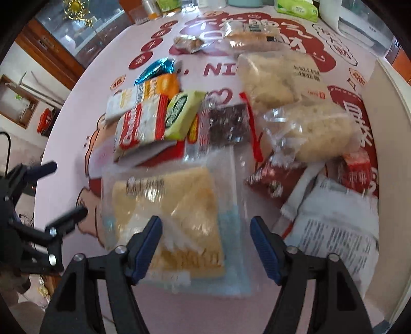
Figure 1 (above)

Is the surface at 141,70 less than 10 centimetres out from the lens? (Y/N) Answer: N.
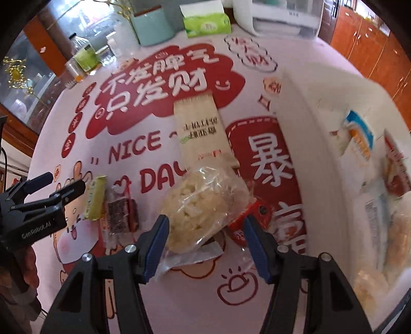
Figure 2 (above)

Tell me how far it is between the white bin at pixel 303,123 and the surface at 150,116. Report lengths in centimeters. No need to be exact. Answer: ~21 centimetres.
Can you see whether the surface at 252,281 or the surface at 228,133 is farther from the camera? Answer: The surface at 228,133.
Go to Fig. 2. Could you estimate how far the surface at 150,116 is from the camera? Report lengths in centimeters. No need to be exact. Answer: ~22 centimetres.
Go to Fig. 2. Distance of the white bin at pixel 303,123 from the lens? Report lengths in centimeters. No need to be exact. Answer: ~12 centimetres.
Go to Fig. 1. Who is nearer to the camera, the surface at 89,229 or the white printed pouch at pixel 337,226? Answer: The white printed pouch at pixel 337,226.
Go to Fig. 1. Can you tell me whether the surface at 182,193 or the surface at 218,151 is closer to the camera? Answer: The surface at 182,193.
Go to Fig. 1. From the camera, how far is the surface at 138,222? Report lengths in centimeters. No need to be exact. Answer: ~12 centimetres.
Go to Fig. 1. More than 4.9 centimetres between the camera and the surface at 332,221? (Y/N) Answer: Y.
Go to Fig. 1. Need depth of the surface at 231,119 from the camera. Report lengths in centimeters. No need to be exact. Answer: ~14 centimetres.
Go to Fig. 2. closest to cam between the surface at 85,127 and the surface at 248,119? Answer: The surface at 248,119.
